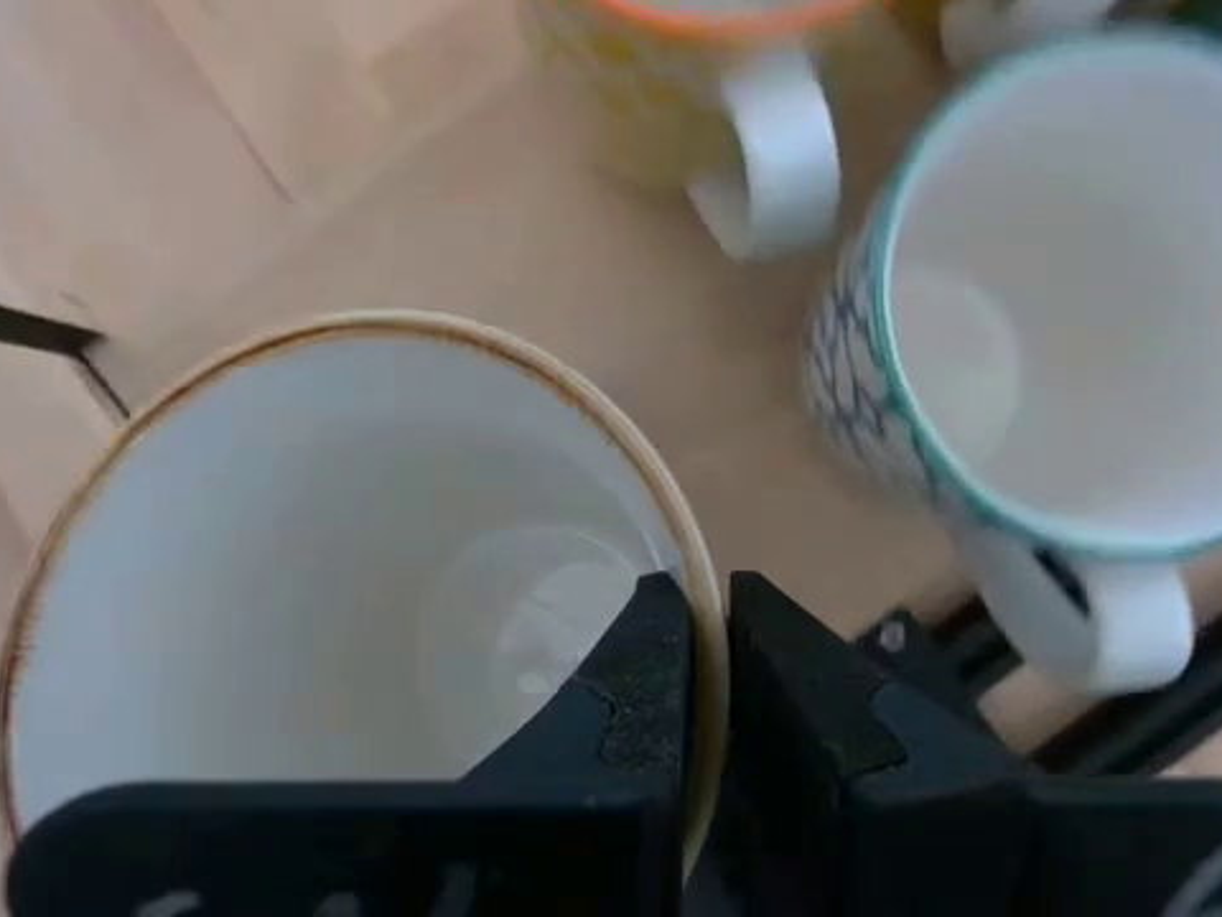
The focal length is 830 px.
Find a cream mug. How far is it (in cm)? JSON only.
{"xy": [360, 536], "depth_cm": 14.1}
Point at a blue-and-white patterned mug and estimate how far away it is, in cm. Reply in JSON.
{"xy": [1032, 396], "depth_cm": 23.0}
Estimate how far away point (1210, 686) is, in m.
0.262
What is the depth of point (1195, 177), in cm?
13.8
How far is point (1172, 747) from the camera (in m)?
0.260
